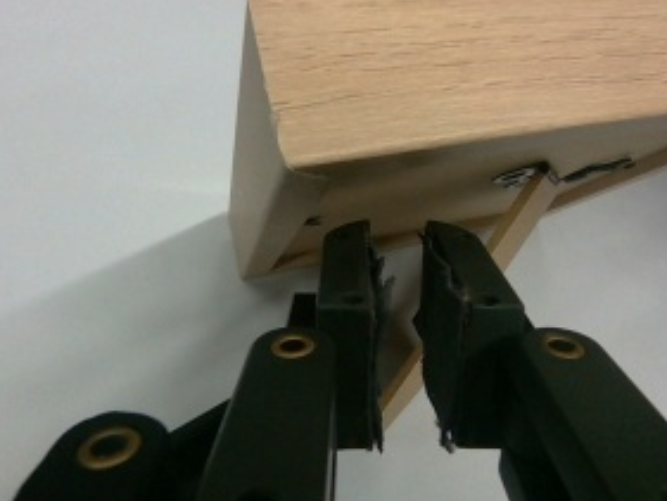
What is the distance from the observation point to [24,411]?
15.1cm

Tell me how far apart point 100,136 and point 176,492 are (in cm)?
18.0

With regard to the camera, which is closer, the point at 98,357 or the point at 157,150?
the point at 98,357

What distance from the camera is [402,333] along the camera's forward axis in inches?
6.94

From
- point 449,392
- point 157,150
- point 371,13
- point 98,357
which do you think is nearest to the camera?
point 371,13

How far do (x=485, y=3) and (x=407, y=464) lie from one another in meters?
0.131

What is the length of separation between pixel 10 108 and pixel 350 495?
19.7 cm

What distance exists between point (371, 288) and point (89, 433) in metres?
0.046

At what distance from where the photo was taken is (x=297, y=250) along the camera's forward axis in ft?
0.506

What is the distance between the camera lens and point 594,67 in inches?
3.07

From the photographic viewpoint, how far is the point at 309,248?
0.160 m

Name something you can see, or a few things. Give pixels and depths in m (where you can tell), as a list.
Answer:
- thin wooden lid panel (523, 219)
- box (558, 60): 0.076 m
- small metal hinge (528, 176)

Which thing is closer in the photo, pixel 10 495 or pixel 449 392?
pixel 449 392

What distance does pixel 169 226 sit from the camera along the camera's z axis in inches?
7.46

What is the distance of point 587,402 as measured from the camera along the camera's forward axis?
59mm

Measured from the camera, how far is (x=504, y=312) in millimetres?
75

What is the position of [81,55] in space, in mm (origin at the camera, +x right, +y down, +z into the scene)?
(-112, -87, 232)

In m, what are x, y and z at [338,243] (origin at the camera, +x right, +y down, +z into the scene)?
(0.001, -0.001, 0.097)
